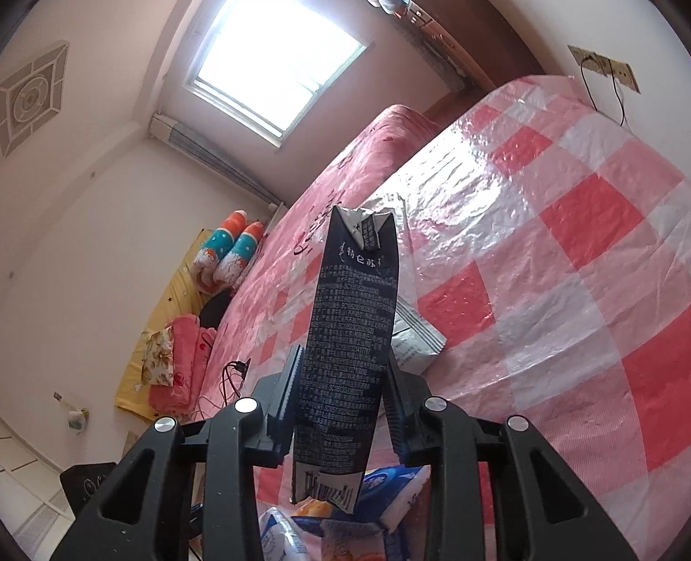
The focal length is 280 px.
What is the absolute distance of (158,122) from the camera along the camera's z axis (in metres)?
2.269

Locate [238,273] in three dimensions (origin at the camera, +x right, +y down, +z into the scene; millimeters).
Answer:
(-843, -60, 2068)

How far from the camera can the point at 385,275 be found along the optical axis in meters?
0.110

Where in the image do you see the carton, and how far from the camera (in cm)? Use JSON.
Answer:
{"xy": [352, 323], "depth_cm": 10.4}

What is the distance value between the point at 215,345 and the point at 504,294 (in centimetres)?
185.8

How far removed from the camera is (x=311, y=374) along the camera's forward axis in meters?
0.099

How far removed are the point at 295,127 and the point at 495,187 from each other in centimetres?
273.6

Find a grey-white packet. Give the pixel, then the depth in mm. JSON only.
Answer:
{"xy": [415, 341], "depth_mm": 177}

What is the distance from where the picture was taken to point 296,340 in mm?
373

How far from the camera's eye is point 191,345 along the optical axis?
5.290ft

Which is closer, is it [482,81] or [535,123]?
[535,123]

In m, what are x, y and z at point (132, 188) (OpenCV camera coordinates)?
(-2.266, -0.984, 2.177)

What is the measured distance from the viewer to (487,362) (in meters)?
0.135

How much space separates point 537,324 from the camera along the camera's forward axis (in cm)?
11.9

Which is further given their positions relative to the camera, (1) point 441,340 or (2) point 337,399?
(1) point 441,340

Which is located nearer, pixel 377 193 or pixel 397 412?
pixel 397 412

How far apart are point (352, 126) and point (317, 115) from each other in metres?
0.350

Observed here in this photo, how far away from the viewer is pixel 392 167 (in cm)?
83.7

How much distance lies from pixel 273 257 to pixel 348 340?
1426 millimetres
